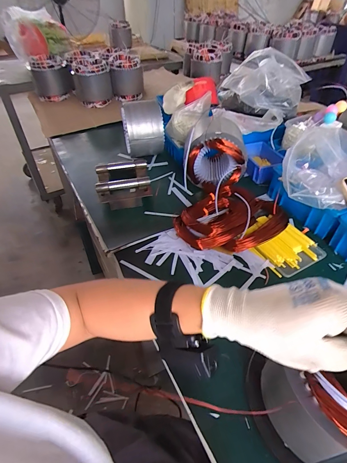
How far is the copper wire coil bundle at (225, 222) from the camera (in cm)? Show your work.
Edges: (183, 240), (276, 203)
Actual size ≈ 22.4 cm
Size in the image = √((276 - 183)² + (240 - 203)²) = 100 px
Focal length ≈ 270 px
Distance = focal length · actual size / size in the image = 270 · 22.4 / 100 = 60.5 cm
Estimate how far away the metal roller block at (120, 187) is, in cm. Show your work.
Edges: (95, 185), (151, 185)
Actual size ≈ 14.5 cm
Size in the image = 151 - 95 = 56 px
Distance = focal length · actual size / size in the image = 270 · 14.5 / 56 = 69.9 cm
